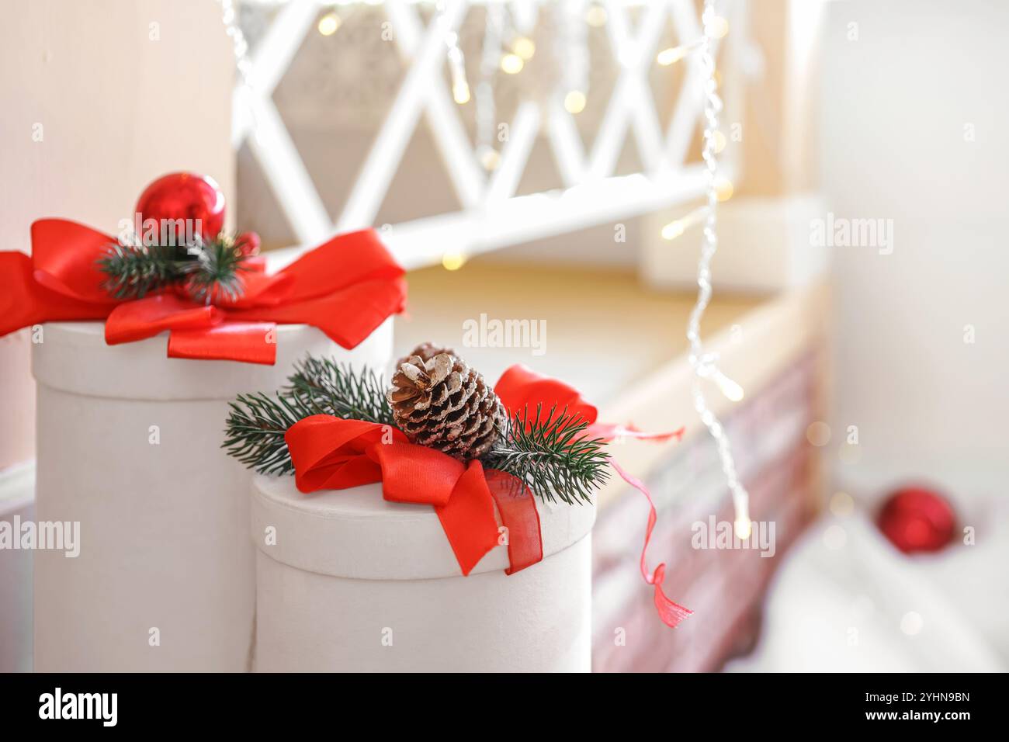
longest side of the green spruce sprig at column 365, row 398	21 centimeters
the red christmas ball ornament at column 184, row 205 breadth	5 centimeters
width of the pine cone at column 445, row 403 in scene	5 centimeters
